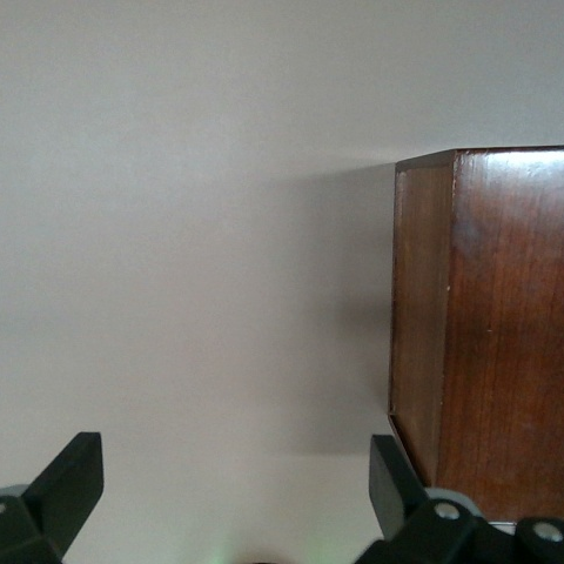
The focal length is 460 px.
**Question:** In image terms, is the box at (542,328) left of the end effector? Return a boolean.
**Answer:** False

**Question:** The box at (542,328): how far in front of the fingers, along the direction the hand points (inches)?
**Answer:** 8.9 in.

